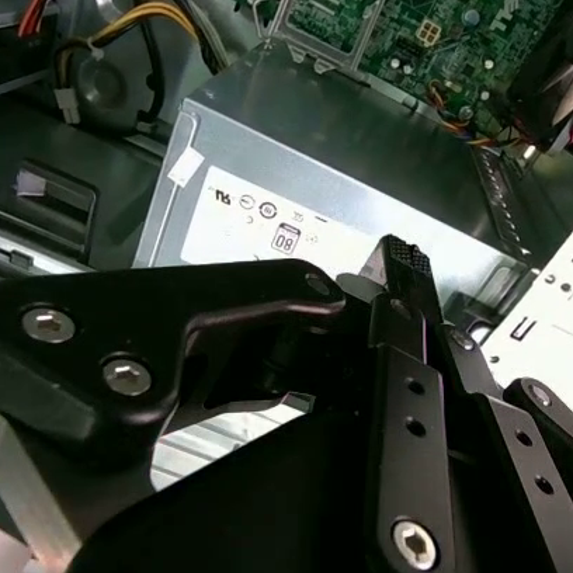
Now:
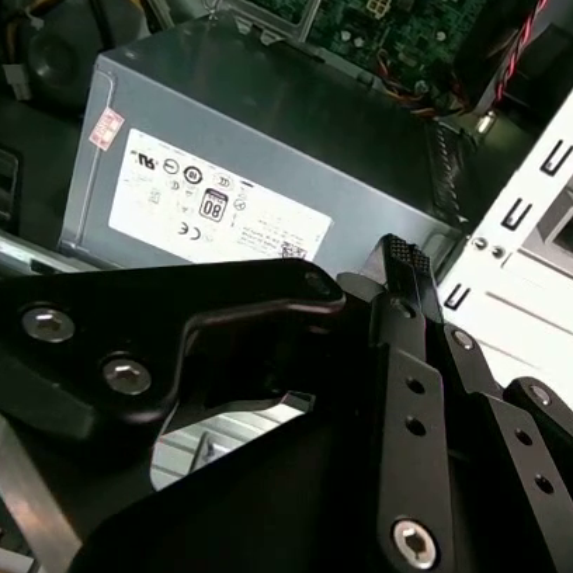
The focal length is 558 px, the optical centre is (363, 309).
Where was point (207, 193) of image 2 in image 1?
[280, 227]
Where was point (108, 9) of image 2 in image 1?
[157, 34]
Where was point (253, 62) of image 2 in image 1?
[307, 91]
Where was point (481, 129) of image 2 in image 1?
[526, 156]
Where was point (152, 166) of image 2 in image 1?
[228, 201]
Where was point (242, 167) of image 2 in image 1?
[317, 203]
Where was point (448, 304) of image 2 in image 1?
[514, 335]
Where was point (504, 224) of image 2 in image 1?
out of view
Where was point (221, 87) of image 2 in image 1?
[293, 124]
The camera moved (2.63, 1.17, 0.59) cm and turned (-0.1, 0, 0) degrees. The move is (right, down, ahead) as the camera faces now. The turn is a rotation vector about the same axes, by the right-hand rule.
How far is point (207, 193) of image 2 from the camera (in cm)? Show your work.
In image 1: (280, 227)
Lens distortion: small
With the camera's turn undone = (280, 227) rotated by (0.1, 0, 0) degrees = (280, 226)
Parallax in x = 280 − 207 = 73 px
Pixels from centre = 280 − 363 = -83 px
Depth = (focal length × move right − pixels from centre × move ahead) / parallax = (558 × 2.63 − (-83) × 0.59) / 73 = (1467.54 − (-48.97)) / 73 = 1516.51 / 73 = 20.8 cm
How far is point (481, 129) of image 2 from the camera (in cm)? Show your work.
In image 1: (526, 156)
Lens distortion: small
With the camera's turn undone = (526, 156) rotated by (0.1, 0, 0) degrees = (526, 155)
Parallax in x = 526 − 481 = 45 px
Pixels from centre = 526 − 363 = 163 px
Depth = (focal length × move right − pixels from centre × move ahead) / parallax = (558 × 2.63 − 163 × 0.59) / 45 = (1467.54 − 96.17) / 45 = 1371.37 / 45 = 30.5 cm
